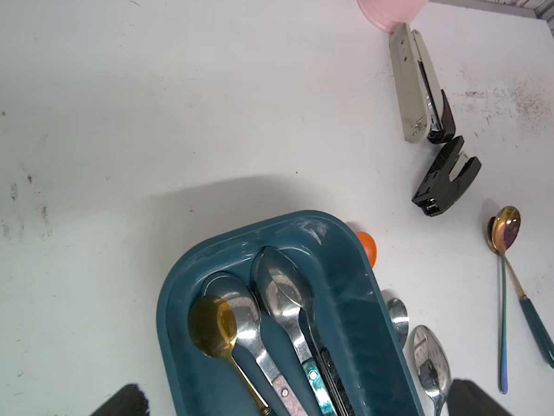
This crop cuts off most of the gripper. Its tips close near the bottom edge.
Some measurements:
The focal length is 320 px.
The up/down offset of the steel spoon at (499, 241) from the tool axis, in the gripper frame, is 12 centimeters down.
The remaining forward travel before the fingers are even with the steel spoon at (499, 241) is 29 centimeters.
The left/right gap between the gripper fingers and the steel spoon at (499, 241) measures 26 centimeters right.
